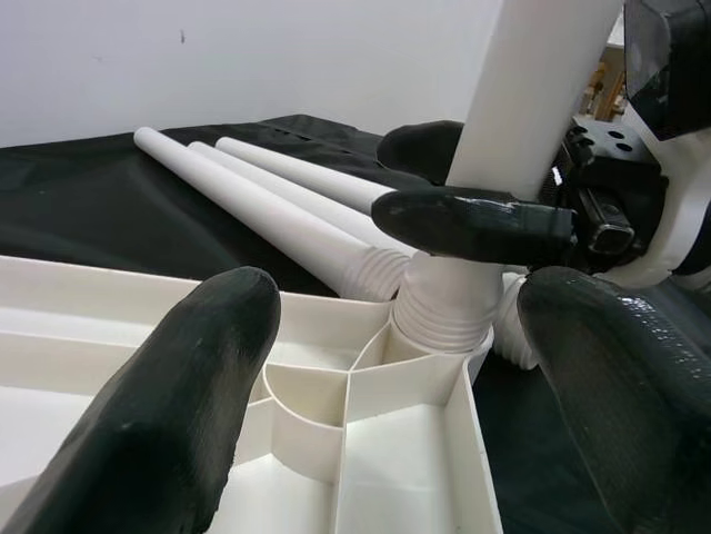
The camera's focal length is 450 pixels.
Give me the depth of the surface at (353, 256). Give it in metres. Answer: 0.269 metres
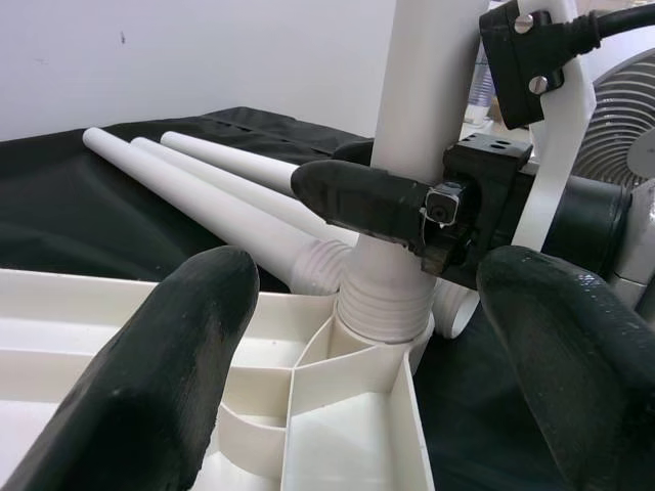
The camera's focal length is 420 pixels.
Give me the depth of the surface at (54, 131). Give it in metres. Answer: 0.490 metres
